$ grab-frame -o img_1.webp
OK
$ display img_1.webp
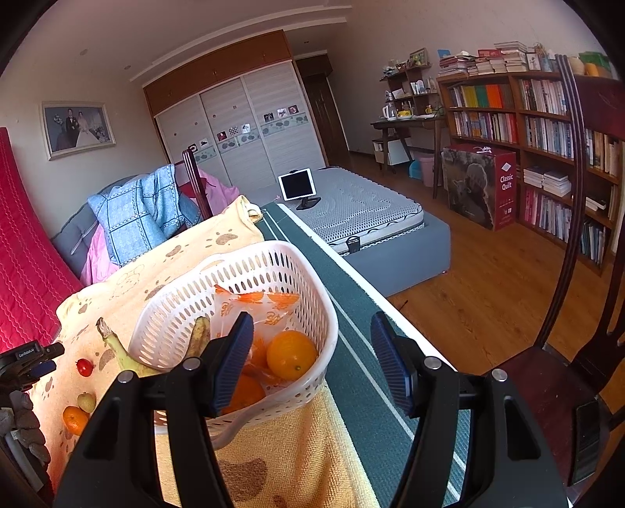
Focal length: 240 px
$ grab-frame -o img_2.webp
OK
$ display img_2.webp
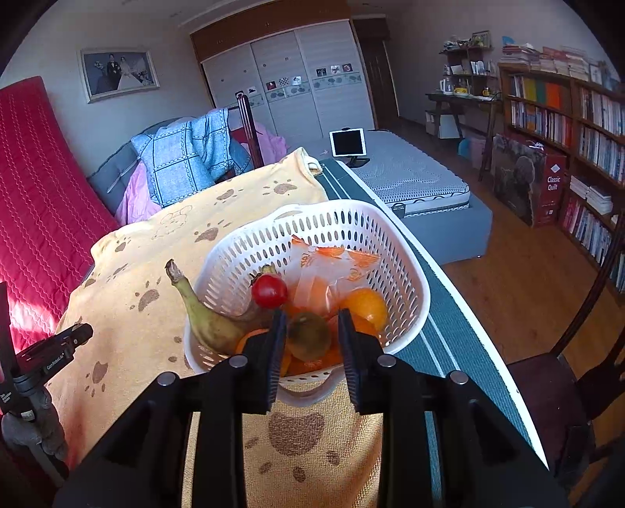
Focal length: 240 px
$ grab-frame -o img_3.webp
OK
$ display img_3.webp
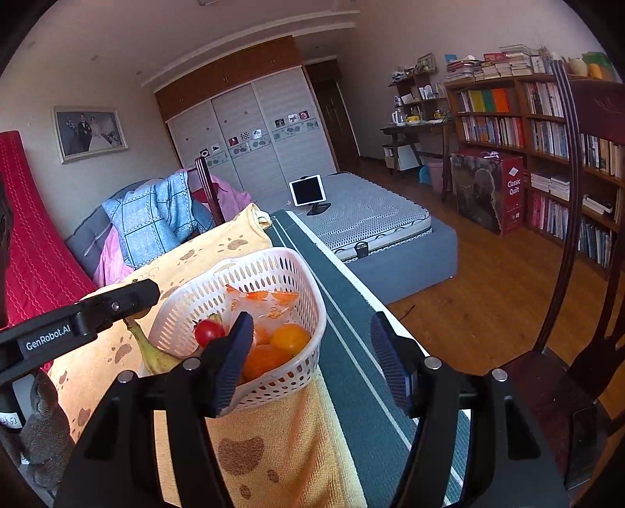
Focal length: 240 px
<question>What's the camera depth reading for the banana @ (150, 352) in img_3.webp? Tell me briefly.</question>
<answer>Close to 15.6 centimeters.</answer>
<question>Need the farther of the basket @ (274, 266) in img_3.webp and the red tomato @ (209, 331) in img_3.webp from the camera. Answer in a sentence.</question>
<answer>I think the basket.</answer>
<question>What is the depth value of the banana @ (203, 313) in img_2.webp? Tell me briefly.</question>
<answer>Roughly 15.0 centimeters.</answer>
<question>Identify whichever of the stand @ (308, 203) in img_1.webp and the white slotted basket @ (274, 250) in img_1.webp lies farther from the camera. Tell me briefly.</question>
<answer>The stand, by depth.</answer>
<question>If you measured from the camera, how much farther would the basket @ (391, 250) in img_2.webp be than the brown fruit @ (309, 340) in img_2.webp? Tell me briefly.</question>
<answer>Close to 5.7 centimeters.</answer>
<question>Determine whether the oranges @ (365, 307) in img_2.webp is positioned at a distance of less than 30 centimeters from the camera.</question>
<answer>yes</answer>
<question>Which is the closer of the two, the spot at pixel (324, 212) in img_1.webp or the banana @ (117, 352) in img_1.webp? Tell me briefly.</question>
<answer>The banana @ (117, 352) in img_1.webp, by the look of it.</answer>
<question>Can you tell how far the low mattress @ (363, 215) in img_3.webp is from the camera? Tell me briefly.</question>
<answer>Somewhere near 126.6 centimeters.</answer>
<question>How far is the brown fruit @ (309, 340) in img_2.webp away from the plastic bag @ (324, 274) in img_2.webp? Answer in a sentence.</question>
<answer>The distance is about 6.7 centimeters.</answer>
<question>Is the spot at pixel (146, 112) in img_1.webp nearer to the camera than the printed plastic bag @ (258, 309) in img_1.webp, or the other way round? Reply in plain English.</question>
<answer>The printed plastic bag @ (258, 309) in img_1.webp, by the look of it.</answer>
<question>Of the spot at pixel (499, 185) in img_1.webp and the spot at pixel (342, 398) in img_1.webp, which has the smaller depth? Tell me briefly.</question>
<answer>Looks like the spot at pixel (342, 398) in img_1.webp.</answer>
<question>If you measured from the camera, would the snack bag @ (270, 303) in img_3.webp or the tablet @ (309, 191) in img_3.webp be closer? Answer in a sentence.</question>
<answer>The snack bag is in front.</answer>
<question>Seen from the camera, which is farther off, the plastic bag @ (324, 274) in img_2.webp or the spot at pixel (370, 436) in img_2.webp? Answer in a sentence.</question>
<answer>The plastic bag @ (324, 274) in img_2.webp sits farther back.</answer>
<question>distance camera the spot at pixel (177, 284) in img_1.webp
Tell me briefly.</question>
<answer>Around 21.9 centimeters.</answer>
